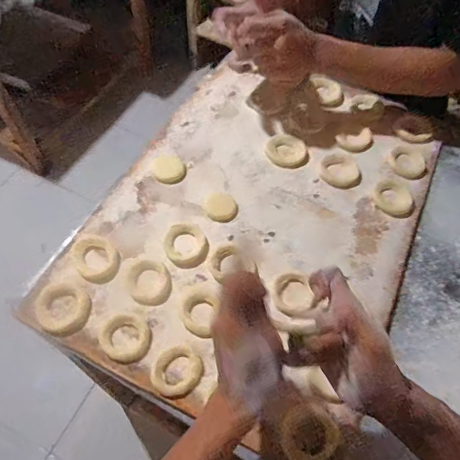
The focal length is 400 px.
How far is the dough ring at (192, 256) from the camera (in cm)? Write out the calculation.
Opposite edges: (164, 247), (209, 247)
True size: about 6.2 cm
Apparent size = 209 - 164 = 45 px
Depth = focal length * true size / apparent size = 400 * 6.2 / 45 = 55.1 cm
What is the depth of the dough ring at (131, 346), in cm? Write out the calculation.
Opposite edges: (98, 338), (151, 338)
True size: about 6.5 cm
Apparent size = 151 - 98 = 53 px
Depth = focal length * true size / apparent size = 400 * 6.5 / 53 = 49.1 cm
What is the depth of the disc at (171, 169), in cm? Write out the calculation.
Opposite edges: (151, 169), (186, 169)
True size: about 5.4 cm
Apparent size = 186 - 151 = 35 px
Depth = focal length * true size / apparent size = 400 * 5.4 / 35 = 61.7 cm
